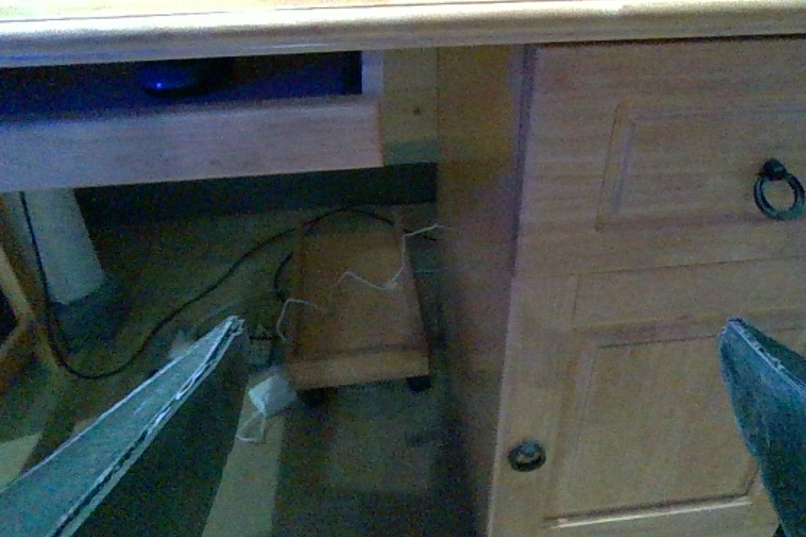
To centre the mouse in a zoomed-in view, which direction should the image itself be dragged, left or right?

right

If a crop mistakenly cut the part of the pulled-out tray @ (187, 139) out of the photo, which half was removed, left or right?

left

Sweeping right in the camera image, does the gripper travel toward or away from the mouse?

away from

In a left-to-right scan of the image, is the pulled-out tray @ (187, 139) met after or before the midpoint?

before

